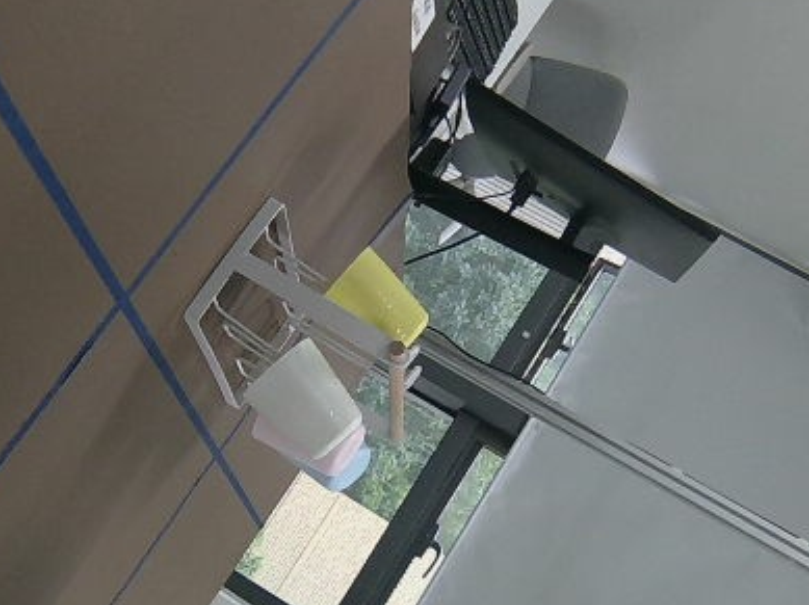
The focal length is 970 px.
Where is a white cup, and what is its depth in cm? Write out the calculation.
Location: (300, 396)
Endpoints: (272, 364), (343, 439)
Size in the image = √((343 − 272)² + (439 − 364)²) = 103 px
Actual size ≈ 8.4 cm
Depth = focal length × actual size ÷ size in the image = 970 × 8.4 ÷ 103 = 79.1 cm
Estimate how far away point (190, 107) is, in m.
0.633
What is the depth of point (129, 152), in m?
0.599
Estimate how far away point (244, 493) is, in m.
1.255
